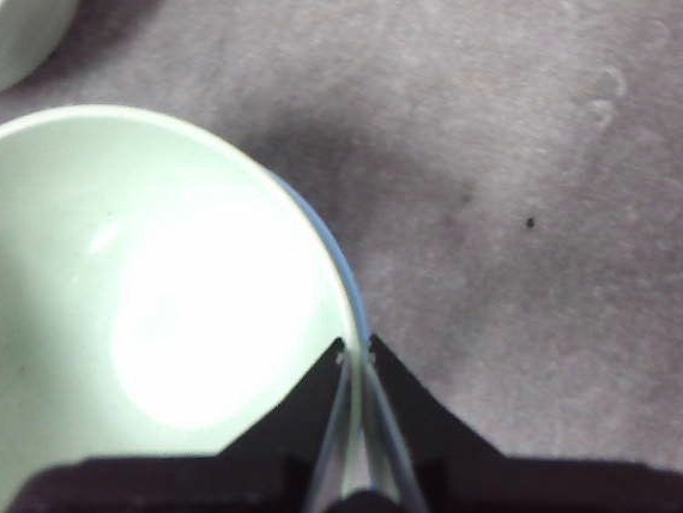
Which sits in front relative to the camera, the spot at x=445, y=171 or the spot at x=437, y=469?
the spot at x=437, y=469

camera to the spot at x=470, y=418 distance pls
In metres, please.
0.192 m

Estimate depth: the spot at x=490, y=180. In metres, please.
0.196 m

Distance of the spot at x=448, y=181 from the lens? In metres, please.
0.200 m

What's the range from the camera to the spot at x=592, y=442? In metres, please.
0.182 m

Next, the distance between the spot at x=641, y=28 and the spot at x=445, y=171. In metres, please.
0.084 m

what is distance of the spot at x=641, y=28 to the camera
In metres, please.
0.188 m

